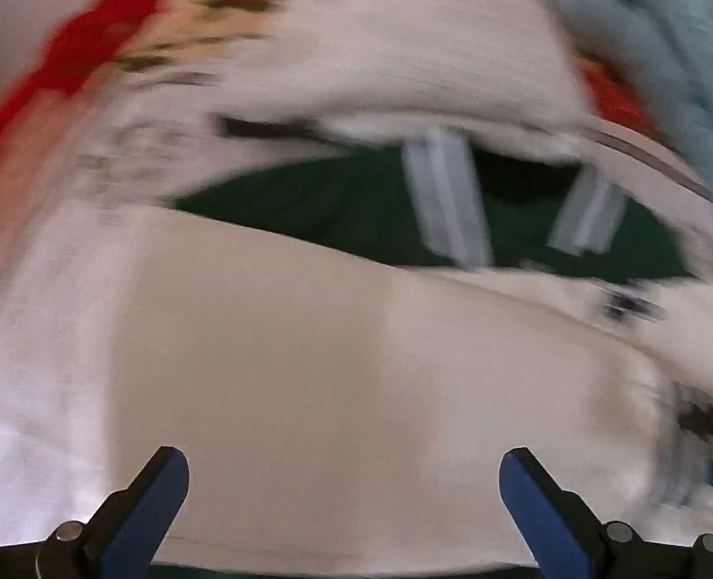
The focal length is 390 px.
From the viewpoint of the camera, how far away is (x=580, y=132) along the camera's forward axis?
21.6 centimetres

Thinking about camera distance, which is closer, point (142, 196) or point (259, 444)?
point (259, 444)

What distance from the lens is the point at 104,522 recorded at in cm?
6.1

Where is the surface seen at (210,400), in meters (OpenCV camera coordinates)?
(-0.078, 0.058, 0.189)

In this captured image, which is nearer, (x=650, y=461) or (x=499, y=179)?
(x=650, y=461)

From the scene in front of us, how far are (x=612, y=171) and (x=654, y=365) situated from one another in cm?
19.0

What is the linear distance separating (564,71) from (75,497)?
17.51 inches

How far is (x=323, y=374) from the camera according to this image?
200 millimetres

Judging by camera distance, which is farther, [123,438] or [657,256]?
[657,256]

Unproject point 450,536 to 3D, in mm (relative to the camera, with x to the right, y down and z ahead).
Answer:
(51, 125, 164)

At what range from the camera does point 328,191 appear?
0.26 meters

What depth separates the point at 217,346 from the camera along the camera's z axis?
20.3 cm

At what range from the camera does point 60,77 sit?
0.39 m

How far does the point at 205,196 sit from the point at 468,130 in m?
0.19

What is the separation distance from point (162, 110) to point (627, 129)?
20.14 inches

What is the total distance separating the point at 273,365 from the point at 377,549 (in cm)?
11.2

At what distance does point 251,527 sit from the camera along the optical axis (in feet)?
0.53

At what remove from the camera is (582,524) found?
0.213ft

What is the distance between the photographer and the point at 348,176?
0.27m

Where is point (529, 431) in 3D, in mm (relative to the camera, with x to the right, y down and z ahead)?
(98, 76, 190)

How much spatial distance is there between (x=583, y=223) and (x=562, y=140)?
0.07 metres
